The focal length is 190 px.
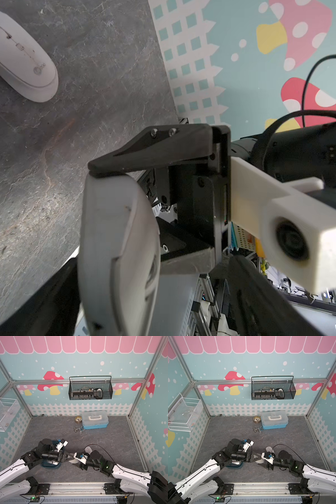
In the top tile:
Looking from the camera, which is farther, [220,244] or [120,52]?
[120,52]

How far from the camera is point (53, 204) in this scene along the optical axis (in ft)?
0.826

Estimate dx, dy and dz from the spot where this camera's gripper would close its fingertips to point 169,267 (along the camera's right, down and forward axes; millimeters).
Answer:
(8, 20, 43)

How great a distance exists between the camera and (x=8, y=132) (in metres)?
0.208

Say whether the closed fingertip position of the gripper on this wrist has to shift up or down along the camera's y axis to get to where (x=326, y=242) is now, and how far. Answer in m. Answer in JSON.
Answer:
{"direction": "up", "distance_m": 0.020}

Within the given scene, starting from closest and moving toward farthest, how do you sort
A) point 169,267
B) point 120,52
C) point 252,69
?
1. point 169,267
2. point 120,52
3. point 252,69

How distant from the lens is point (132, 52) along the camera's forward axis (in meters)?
0.438

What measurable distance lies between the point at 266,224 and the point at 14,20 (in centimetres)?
33.8

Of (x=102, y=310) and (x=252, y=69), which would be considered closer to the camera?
(x=102, y=310)

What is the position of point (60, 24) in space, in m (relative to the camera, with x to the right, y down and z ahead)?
(-0.167, -0.208, 0.272)

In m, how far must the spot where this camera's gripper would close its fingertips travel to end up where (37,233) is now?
0.213

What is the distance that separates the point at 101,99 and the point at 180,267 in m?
0.305

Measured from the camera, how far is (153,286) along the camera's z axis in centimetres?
8.7

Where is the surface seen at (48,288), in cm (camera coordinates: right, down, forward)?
(-4.4, 4.2, 6.8)

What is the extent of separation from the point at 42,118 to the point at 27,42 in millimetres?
85

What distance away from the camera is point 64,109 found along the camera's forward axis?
273 millimetres

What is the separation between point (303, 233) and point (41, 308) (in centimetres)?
10.6

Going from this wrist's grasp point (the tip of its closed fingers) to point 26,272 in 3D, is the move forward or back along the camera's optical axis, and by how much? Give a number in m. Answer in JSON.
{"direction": "forward", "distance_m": 0.122}

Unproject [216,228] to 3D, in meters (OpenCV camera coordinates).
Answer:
(0.037, 0.045, 0.153)

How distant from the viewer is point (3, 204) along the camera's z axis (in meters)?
0.200

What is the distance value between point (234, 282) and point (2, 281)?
249 mm

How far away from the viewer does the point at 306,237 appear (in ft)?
0.284

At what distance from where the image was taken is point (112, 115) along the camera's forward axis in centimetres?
36.4

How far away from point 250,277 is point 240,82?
0.622 m

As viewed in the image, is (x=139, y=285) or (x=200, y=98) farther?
(x=200, y=98)

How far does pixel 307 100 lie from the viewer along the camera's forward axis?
1.825 feet

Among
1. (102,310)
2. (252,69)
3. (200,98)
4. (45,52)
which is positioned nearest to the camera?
(102,310)
